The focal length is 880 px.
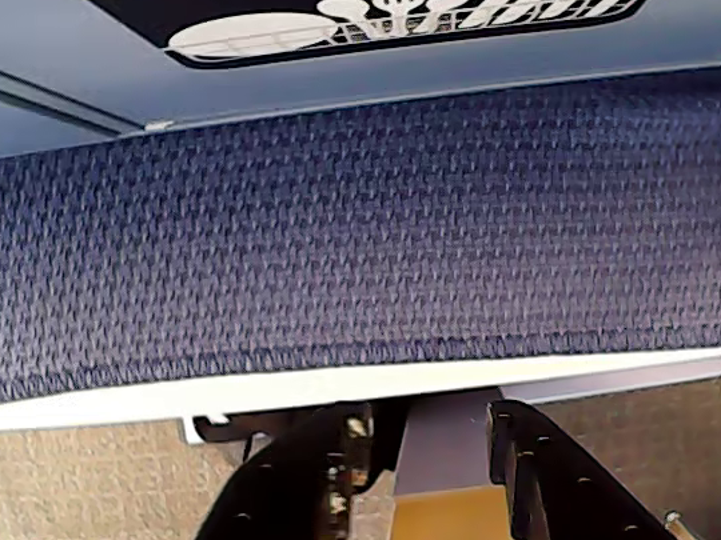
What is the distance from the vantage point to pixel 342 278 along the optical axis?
0.716 ft

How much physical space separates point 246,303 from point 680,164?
113 millimetres

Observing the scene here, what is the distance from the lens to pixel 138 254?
0.724 feet

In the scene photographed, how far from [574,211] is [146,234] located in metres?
0.107

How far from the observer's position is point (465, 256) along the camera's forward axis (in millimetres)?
216

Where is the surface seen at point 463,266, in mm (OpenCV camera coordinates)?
(26, -1, 216)

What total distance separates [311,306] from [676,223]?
0.093m

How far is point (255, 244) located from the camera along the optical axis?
0.218 meters

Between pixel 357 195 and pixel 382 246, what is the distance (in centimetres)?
1.4

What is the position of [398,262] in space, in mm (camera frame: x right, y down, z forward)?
(9, -2, 217)

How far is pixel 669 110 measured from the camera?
0.208 metres

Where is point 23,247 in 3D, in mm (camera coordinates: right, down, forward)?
(-86, -6, 223)

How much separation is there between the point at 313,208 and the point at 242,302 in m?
0.030

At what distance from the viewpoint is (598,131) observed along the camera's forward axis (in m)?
0.210

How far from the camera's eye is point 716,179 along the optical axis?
21.0 centimetres

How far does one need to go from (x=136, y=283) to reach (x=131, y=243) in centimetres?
1.0

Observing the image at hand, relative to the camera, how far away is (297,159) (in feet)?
0.704

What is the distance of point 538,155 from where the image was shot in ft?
0.693
